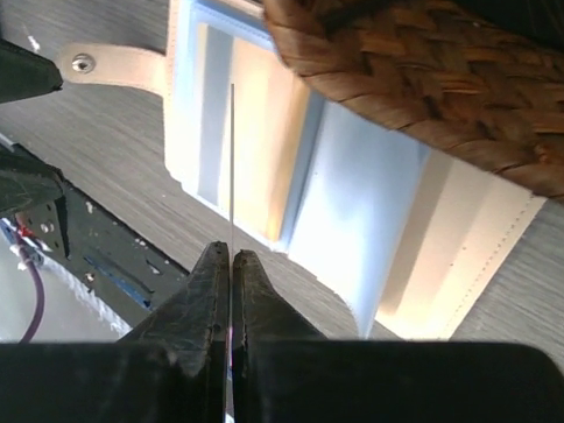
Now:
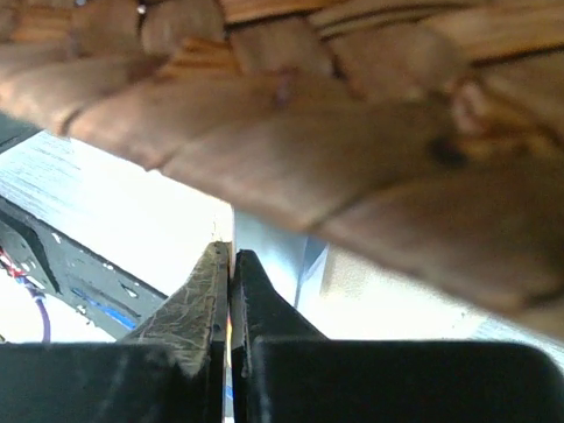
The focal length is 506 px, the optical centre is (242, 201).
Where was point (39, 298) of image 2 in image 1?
[31, 263]
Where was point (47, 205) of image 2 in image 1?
[94, 176]
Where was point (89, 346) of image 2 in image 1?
on the gripper
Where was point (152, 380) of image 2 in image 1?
on the gripper
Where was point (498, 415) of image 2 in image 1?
on the gripper
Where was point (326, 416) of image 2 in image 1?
on the gripper
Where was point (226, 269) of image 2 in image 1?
on the gripper
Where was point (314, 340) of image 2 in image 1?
on the gripper
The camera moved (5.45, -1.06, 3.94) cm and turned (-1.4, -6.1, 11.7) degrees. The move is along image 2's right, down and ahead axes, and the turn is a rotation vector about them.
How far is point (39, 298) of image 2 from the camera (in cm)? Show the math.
Match in image 1: (31, 263)
Lens distortion: small
Corrected for the turn = (31, 263) rotated by (1.4, 6.1, -11.7) degrees = (107, 283)
Shift in x = 107 - 39 = 68 px
Pixels from centre = 107 - 242 = -135 px
Depth = (focal length * move right - pixels from centre * move ahead) / shift = (506 * 5.45 - (-135) * 3.94) / 68 = (2757.7 - (-531.9)) / 68 = 3289.6 / 68 = 48.4 cm
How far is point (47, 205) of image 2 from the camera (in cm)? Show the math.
Match in image 1: (94, 176)
Lens distortion: small
Corrected for the turn = (94, 176) rotated by (1.4, 6.1, -11.7) degrees = (147, 189)
Shift in x = 147 - 47 = 100 px
Pixels from centre = 147 - 242 = -95 px
Depth = (focal length * move right - pixels from centre * move ahead) / shift = (506 * 5.45 - (-95) * 3.94) / 100 = (2757.7 - (-374.3)) / 100 = 3132 / 100 = 31.3 cm
